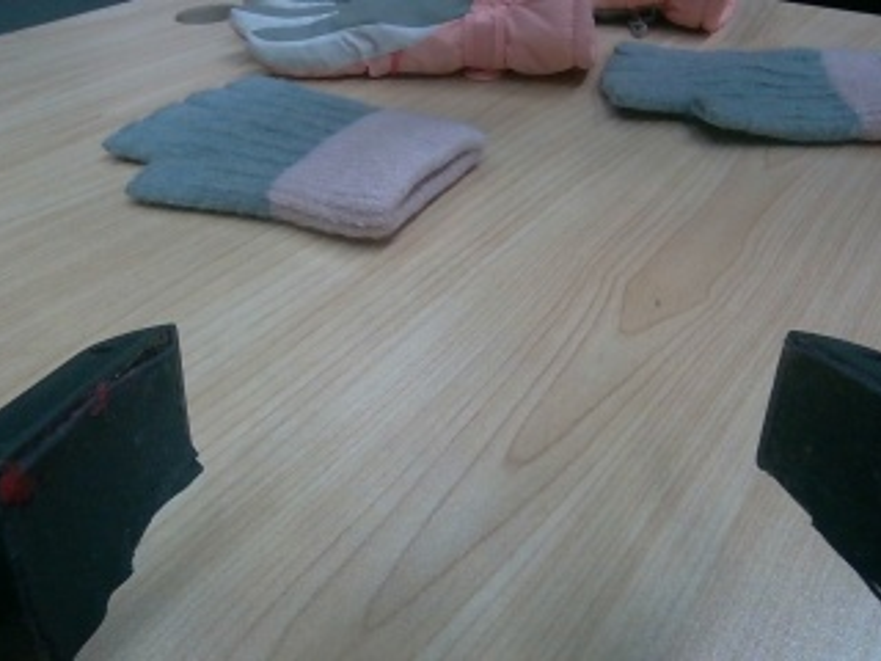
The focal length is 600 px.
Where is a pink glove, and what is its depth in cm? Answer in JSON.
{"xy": [315, 37], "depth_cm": 31.3}
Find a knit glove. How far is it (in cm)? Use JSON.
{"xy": [273, 150], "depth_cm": 24.7}
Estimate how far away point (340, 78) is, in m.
0.329
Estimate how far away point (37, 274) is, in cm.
20.9
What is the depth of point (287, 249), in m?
0.215
